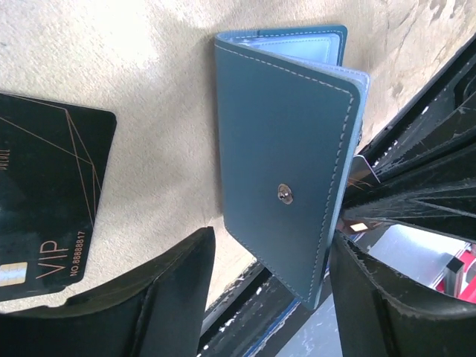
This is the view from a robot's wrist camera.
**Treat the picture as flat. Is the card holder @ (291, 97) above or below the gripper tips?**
Above.

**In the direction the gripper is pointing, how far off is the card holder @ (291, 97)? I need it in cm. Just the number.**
0.8

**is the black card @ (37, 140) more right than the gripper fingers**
Nope.

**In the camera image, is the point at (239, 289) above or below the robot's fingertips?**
Below.

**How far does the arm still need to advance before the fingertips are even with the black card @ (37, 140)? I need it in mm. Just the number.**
6

